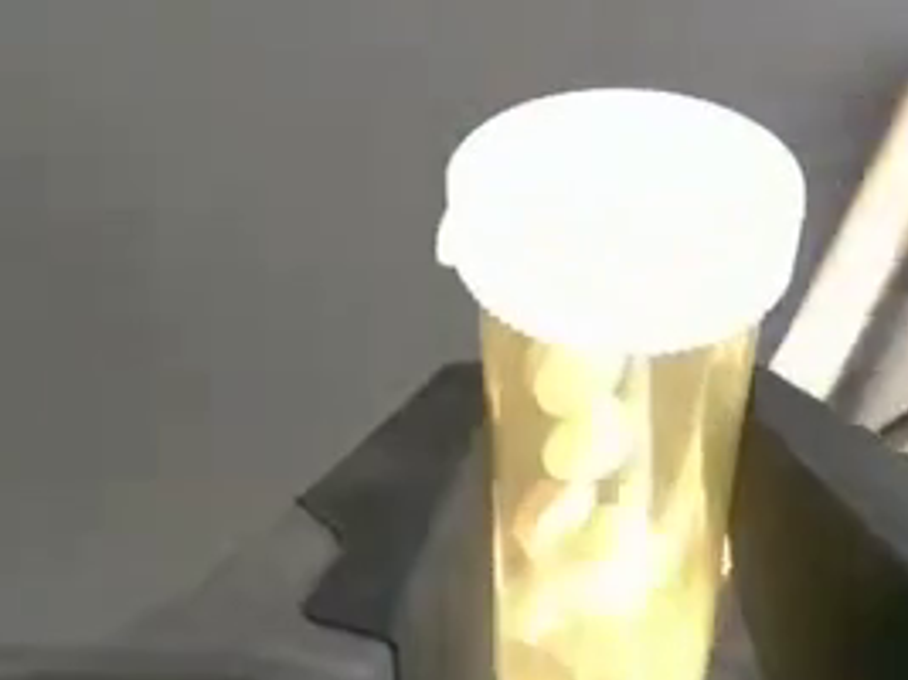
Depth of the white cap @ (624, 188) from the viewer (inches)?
Roughly 3.5 inches.
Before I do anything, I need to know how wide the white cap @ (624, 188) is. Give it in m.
Roughly 0.027 meters.
